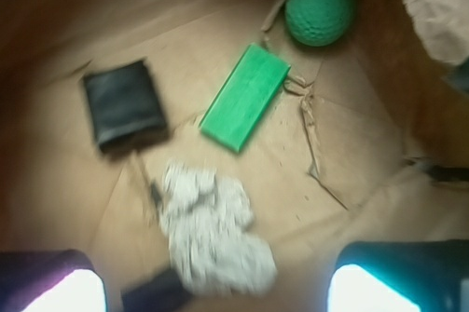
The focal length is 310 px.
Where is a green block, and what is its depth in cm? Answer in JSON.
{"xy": [243, 97], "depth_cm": 18.8}
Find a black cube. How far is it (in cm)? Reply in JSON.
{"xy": [123, 105], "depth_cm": 17.4}
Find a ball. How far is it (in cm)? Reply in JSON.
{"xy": [320, 11], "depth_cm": 17.4}
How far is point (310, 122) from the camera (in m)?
0.195
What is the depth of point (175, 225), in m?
0.166
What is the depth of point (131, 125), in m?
0.171
